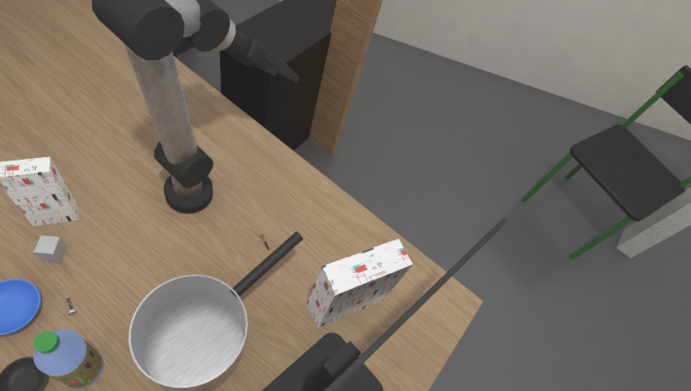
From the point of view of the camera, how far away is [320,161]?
2319 mm

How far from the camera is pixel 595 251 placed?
7.817ft

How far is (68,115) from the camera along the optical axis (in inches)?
43.54

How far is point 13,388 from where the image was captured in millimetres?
786

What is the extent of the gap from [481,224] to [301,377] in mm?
1653

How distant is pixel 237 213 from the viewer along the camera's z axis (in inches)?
41.76

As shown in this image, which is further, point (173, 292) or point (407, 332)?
point (407, 332)

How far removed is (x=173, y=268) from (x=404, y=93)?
6.766ft

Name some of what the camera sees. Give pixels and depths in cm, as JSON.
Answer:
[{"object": "box", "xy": [38, 191], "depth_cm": 85.5}, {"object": "block", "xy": [50, 249], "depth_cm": 88.0}, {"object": "pot", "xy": [195, 328], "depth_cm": 90.1}, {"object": "bottle", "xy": [68, 358], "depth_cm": 69.6}]

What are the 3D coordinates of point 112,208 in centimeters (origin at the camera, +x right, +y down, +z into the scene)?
(-52.4, 2.8, 100.3)

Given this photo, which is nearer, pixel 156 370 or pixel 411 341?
pixel 156 370

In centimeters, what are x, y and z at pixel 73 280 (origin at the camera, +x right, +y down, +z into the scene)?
(-55.0, 17.2, 90.5)

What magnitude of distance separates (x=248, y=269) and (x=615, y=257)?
2.177m

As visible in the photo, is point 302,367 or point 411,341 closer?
point 302,367

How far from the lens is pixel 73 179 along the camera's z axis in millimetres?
1020

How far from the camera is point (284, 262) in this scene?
40.13 inches

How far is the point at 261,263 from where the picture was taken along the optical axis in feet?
2.865

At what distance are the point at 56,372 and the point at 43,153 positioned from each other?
566 millimetres
